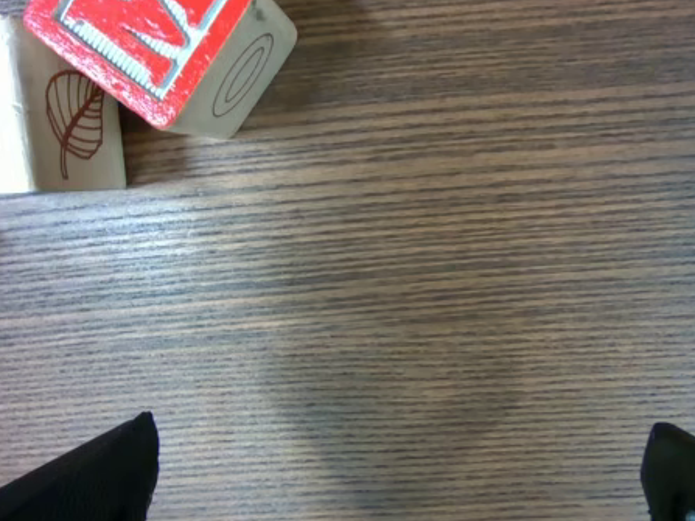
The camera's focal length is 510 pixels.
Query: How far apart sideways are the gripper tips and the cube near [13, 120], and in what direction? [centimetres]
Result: left: 6.8
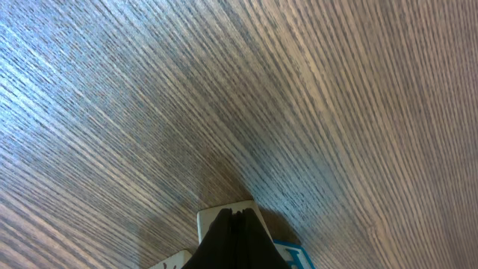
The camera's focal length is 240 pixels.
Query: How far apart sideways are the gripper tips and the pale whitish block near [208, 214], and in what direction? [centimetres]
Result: left: 1.4
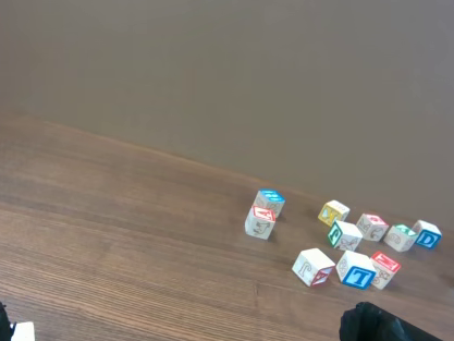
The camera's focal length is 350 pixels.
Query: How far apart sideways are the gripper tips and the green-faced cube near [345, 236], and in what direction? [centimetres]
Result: right: 22.0
